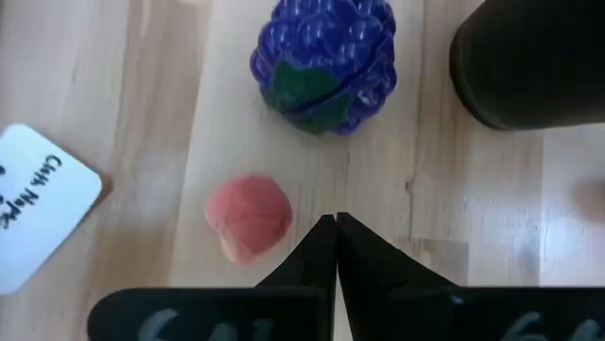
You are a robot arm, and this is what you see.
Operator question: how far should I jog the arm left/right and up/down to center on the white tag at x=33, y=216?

Move 3.9 inches to the left and 0.3 inches up.

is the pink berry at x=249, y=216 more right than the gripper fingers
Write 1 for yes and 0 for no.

0

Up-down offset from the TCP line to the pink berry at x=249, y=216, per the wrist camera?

Target offset 0.2 inches up.

